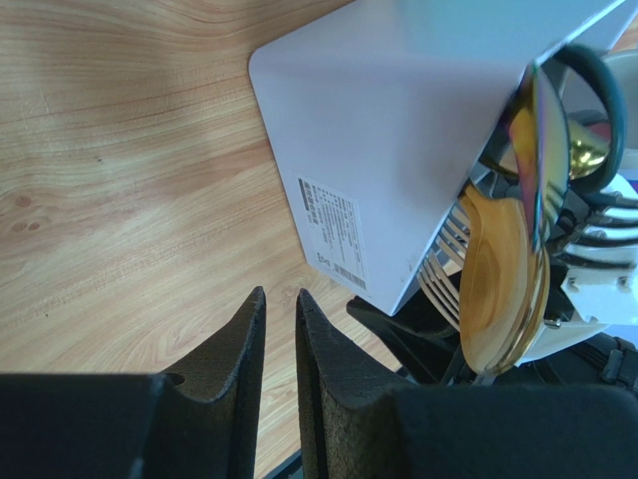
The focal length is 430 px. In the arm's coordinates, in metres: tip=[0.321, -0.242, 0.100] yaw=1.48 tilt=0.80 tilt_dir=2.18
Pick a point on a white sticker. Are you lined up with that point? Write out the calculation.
White sticker: at (333, 235)
Spot straight below the gripper: (168, 223)
Gap right in the picture ≈ 0.077 m
Gap up in the picture ≈ -0.011 m
Picture right, in the arm's axes = (cos(yaw), sin(yaw)) = (cos(1.48), sin(1.48)) = (0.091, 0.996)
Picture up, in the arm's axes = (-sin(yaw), cos(yaw)) = (-0.996, 0.091)
Move = gap right × picture right + gap up × picture up = 0.077 × (0.091, 0.996) + (-0.011) × (-0.996, 0.091) = (0.018, 0.076) m
New position = tip + move = (0.321, -0.242) + (0.018, 0.076) = (0.339, -0.166) m
Length of the move = √(0.018² + 0.076²) = 0.078 m
Lined up (within 0.02 m)? 0.078 ≥ 0.02, so no
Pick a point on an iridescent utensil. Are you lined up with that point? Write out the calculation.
Iridescent utensil: at (540, 140)
Spot straight below the gripper: (168, 223)
Gap right in the picture ≈ 0.051 m
Gap up in the picture ≈ 0.057 m
Picture right, in the arm's axes = (cos(yaw), sin(yaw)) = (cos(1.48), sin(1.48)) = (0.091, 0.996)
Picture up, in the arm's axes = (-sin(yaw), cos(yaw)) = (-0.996, 0.091)
Move = gap right × picture right + gap up × picture up = 0.051 × (0.091, 0.996) + 0.057 × (-0.996, 0.091) = (-0.052, 0.056) m
New position = tip + move = (0.321, -0.242) + (-0.052, 0.056) = (0.269, -0.186) m
Length of the move = √((-0.052)² + 0.056²) = 0.076 m
Lined up (within 0.02 m)? 0.076 ≥ 0.02, so no
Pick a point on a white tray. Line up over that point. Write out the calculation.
White tray: at (391, 110)
Spot straight below the gripper: (168, 223)
Gap right in the picture ≈ 0.050 m
Gap up in the picture ≈ 0.061 m
Picture right, in the arm's axes = (cos(yaw), sin(yaw)) = (cos(1.48), sin(1.48)) = (0.091, 0.996)
Picture up, in the arm's axes = (-sin(yaw), cos(yaw)) = (-0.996, 0.091)
Move = gap right × picture right + gap up × picture up = 0.050 × (0.091, 0.996) + 0.061 × (-0.996, 0.091) = (-0.056, 0.055) m
New position = tip + move = (0.321, -0.242) + (-0.056, 0.055) = (0.265, -0.187) m
Length of the move = √((-0.056)² + 0.055²) = 0.078 m
Lined up before moving (within 0.02 m)? 0.078 ≥ 0.02, so no
